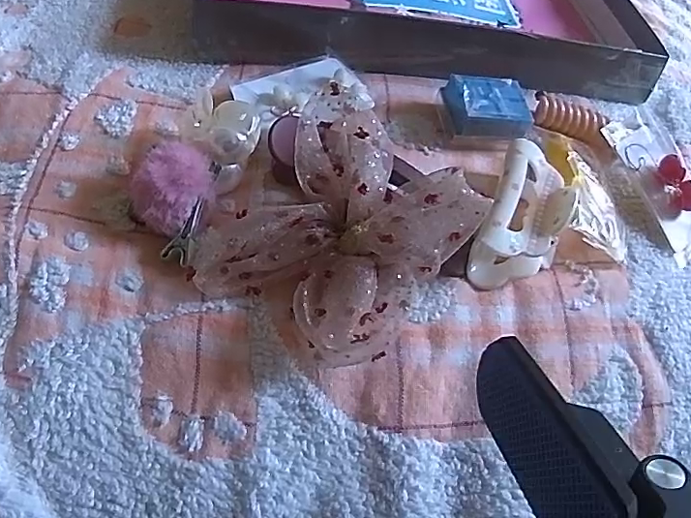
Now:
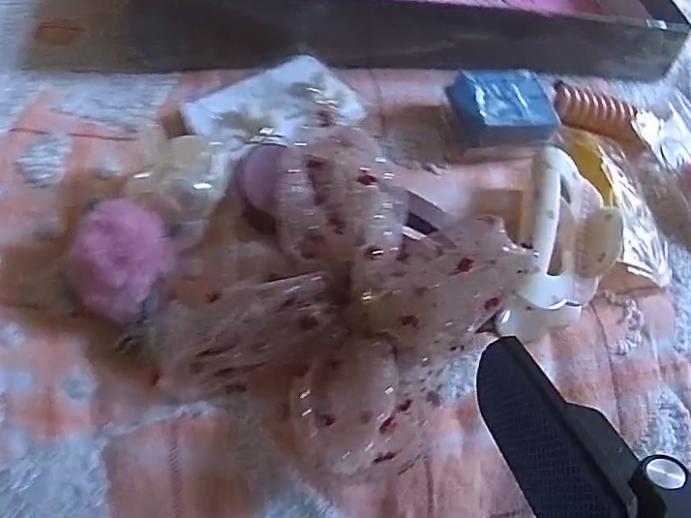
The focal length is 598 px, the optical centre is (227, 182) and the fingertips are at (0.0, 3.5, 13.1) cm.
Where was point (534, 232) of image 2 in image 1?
[500, 199]
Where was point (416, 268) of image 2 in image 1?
[396, 204]
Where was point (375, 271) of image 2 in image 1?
[365, 205]
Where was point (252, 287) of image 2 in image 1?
[270, 209]
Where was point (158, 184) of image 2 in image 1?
[206, 134]
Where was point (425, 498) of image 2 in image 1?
[396, 395]
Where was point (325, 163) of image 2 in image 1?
[334, 125]
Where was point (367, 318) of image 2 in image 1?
[357, 242]
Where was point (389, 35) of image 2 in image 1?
[400, 45]
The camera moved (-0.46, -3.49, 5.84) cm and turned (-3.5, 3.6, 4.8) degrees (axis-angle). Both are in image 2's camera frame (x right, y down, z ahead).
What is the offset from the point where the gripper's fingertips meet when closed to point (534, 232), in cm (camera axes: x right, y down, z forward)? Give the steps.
In image 1: (500, 199)
Lens distortion: too large to triangulate
Depth ≈ 19.1 cm
Right of the camera ≈ 10.9 cm
Down from the camera ≈ 1.8 cm
Offset = (right, down, depth) − fingertips = (10.9, 1.8, 19.1) − (0.0, 3.5, 13.1) = (10.9, -1.7, 6.0) cm
Is that point where the fingertips would close? no
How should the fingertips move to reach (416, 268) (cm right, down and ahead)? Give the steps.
In image 1: (396, 204)
Lens distortion: small
Without the rotation = (396, 204) rotated by (3.5, -3.6, -4.8) degrees = (356, 155)
Parallax in y = 155 − 268 = -113 px
Pixels from centre = 155 − 182 = -27 px
Depth = (focal length × move down − pixels from centre × move ahead) / parallax = (598 × (-3.49) − (-27) × 5.84) / (-113) = (-2087.02 − (-157.68)) / (-113) = -1929.34 / (-113) = 17.1 cm
Right of the camera ≈ 5.7 cm
Down from the camera ≈ 2.6 cm
Offset = (right, down, depth) − fingertips = (5.7, 2.6, 17.1) − (0.0, 3.5, 13.1) = (5.7, -0.9, 4.0) cm
Is that point where the fingertips would close? no
